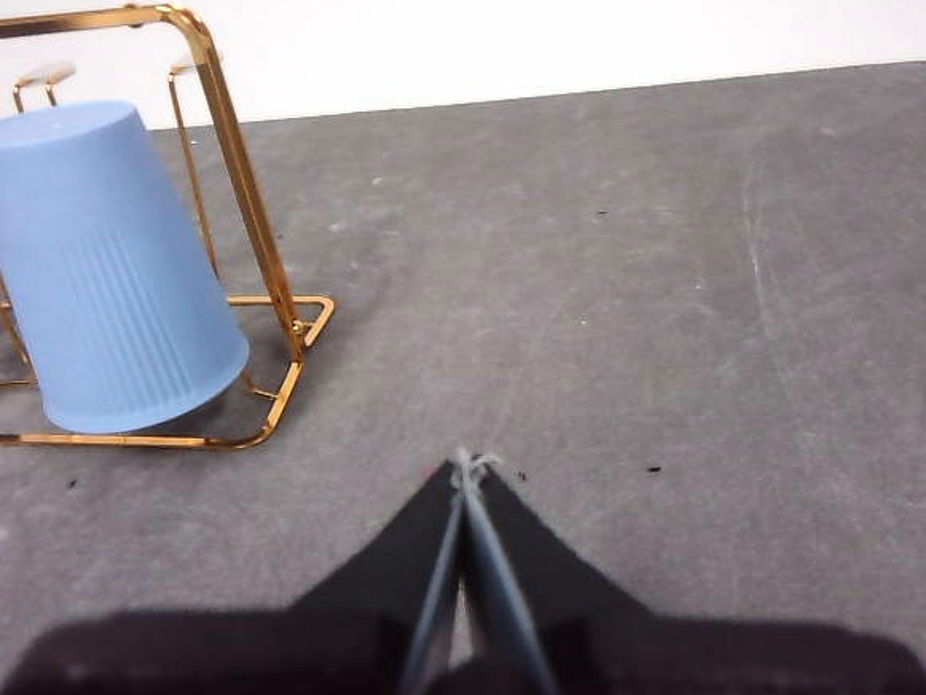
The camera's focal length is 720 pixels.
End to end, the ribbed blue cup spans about 0.12 m.
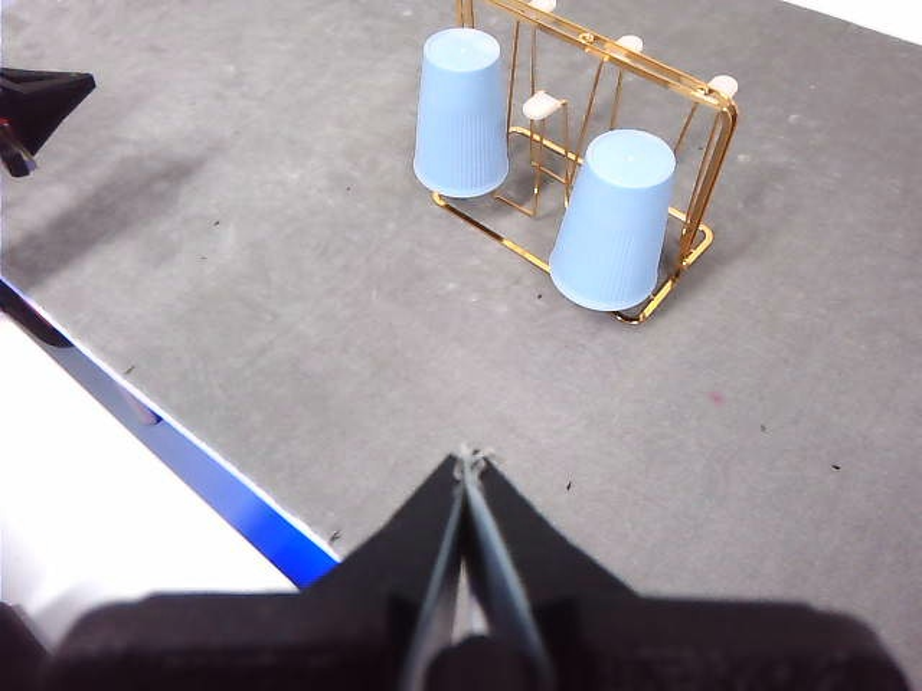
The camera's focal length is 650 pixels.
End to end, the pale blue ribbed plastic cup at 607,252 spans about 0.12 m.
